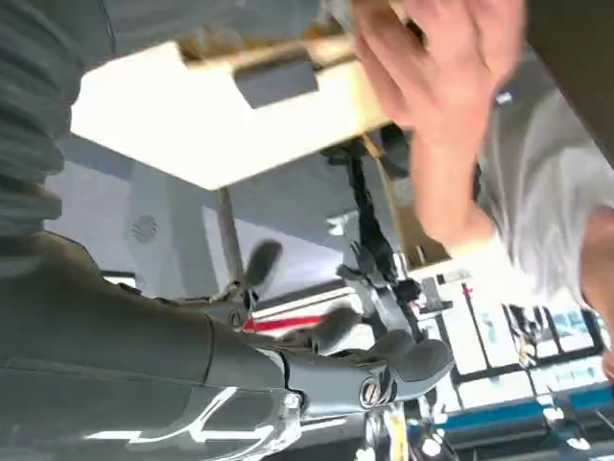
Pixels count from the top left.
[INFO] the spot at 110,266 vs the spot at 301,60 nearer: the spot at 301,60
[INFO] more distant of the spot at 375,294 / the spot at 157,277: the spot at 375,294
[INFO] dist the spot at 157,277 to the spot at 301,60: 1.1 m
